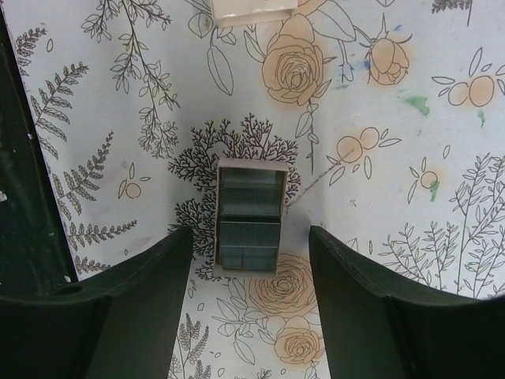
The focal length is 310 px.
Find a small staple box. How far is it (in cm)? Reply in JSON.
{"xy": [251, 185], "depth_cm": 13.2}
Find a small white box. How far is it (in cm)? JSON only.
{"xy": [229, 12], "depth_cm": 11.1}
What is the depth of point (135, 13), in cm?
12.2
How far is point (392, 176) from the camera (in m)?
0.145
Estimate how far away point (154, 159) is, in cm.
14.1
